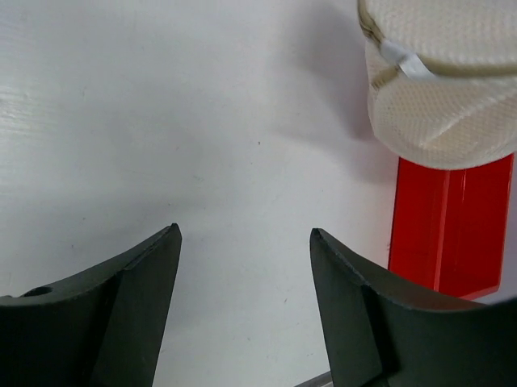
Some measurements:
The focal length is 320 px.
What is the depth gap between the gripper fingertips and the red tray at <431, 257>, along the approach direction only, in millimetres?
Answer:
126 mm
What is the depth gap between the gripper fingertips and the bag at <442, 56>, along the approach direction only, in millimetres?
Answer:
102 mm
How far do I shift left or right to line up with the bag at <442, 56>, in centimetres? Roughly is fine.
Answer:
11 cm to the right
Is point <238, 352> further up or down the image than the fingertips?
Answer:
down
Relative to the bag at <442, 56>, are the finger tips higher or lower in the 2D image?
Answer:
lower
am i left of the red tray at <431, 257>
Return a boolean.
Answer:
true
